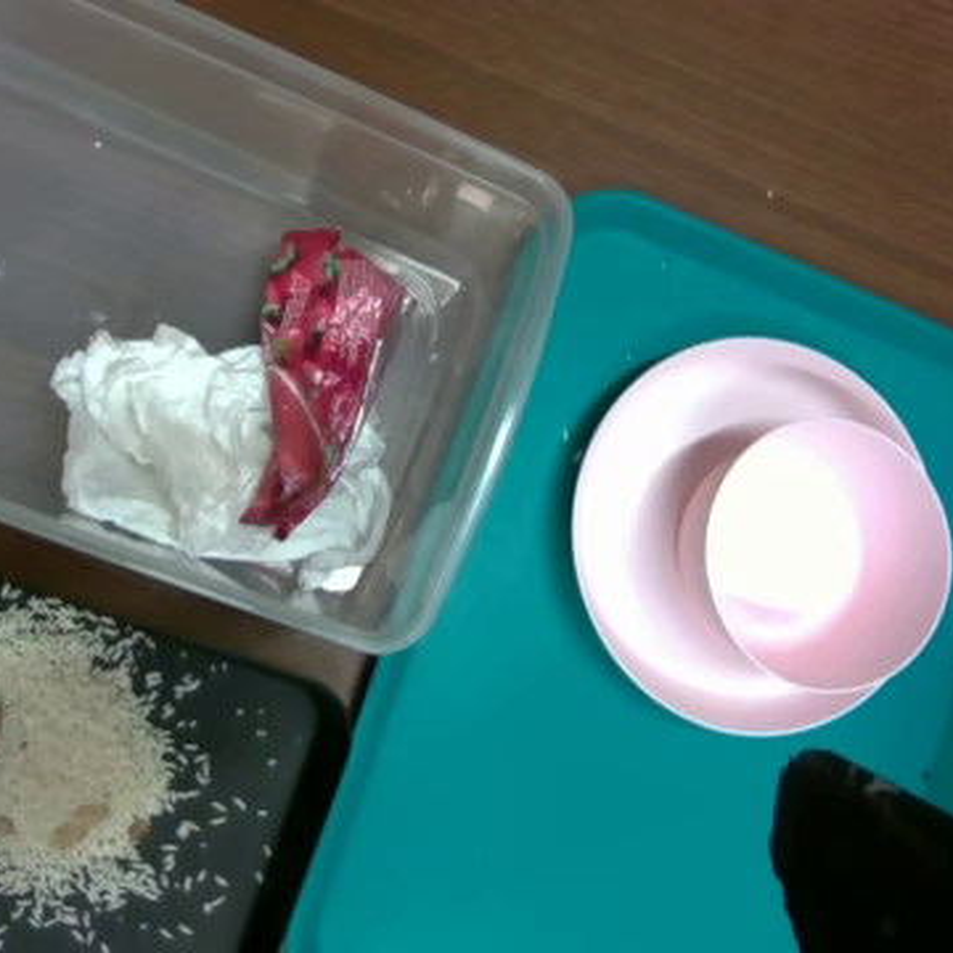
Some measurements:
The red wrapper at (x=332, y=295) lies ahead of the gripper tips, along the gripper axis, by 28.6 cm.
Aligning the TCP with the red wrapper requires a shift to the left.
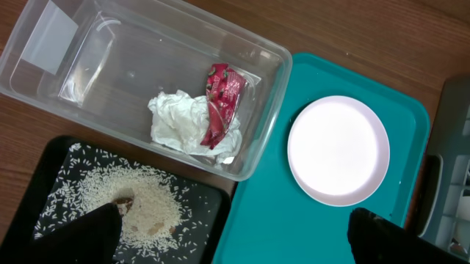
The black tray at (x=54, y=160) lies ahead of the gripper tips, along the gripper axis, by 22.6 cm.
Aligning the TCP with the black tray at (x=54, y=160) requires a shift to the left.
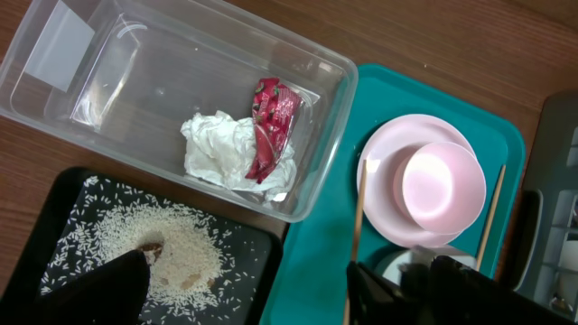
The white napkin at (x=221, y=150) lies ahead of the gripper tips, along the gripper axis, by 24.1 cm.
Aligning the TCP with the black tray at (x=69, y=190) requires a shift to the left.
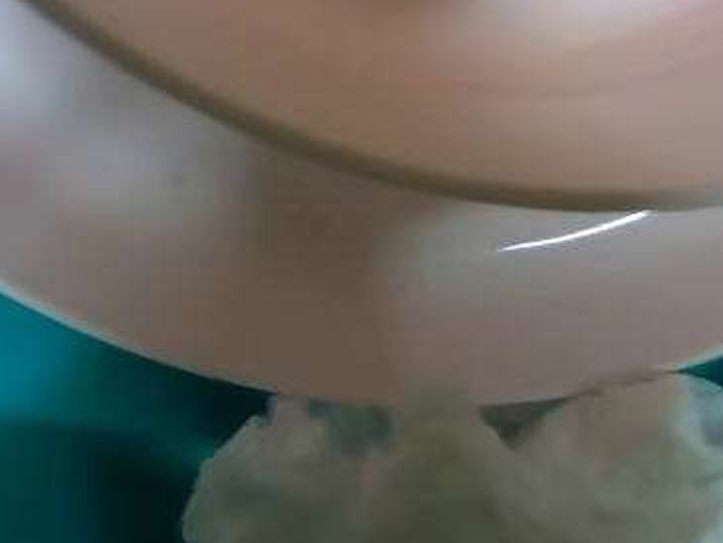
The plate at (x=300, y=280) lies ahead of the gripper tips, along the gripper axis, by 0.7 cm.
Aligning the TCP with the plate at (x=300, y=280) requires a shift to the left.
